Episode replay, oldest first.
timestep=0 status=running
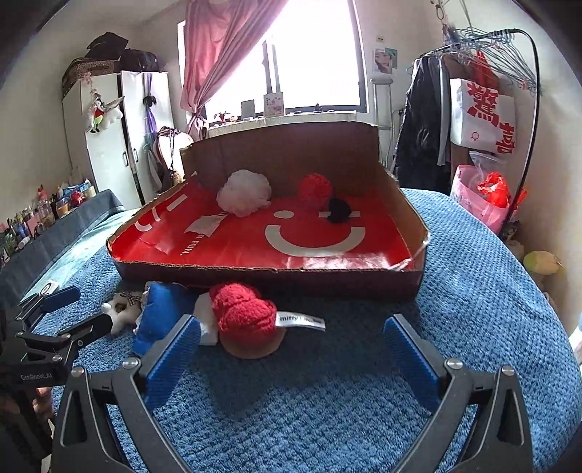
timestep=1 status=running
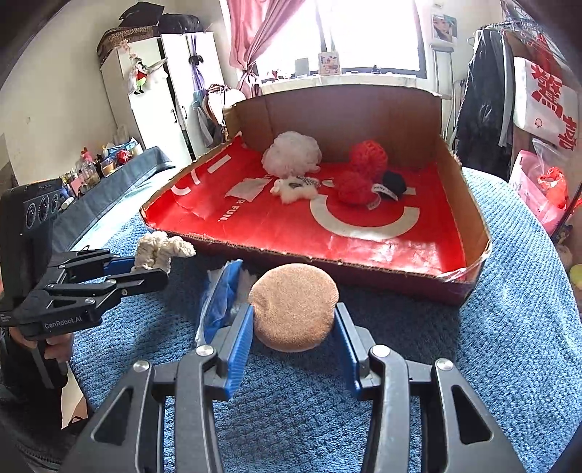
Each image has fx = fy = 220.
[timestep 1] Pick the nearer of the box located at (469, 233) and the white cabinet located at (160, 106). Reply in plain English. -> the box
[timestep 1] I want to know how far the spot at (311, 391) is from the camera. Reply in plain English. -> Looks like 12.5 cm.
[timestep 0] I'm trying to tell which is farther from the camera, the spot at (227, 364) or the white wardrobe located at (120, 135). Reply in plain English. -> The white wardrobe located at (120, 135), by depth.
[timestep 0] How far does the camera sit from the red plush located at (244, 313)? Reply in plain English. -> Depth: 14.3 cm.
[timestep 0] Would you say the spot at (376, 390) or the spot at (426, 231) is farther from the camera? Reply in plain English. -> The spot at (426, 231) sits farther back.
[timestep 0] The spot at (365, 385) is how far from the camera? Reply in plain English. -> Its depth is about 12.6 cm.
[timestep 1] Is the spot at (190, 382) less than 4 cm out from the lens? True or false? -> false
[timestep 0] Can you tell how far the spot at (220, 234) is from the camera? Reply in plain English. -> It's 31.7 cm away.
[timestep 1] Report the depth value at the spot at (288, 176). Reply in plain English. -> It's 30.8 cm away.
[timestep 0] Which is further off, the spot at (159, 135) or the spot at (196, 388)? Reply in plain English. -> Looks like the spot at (159, 135).
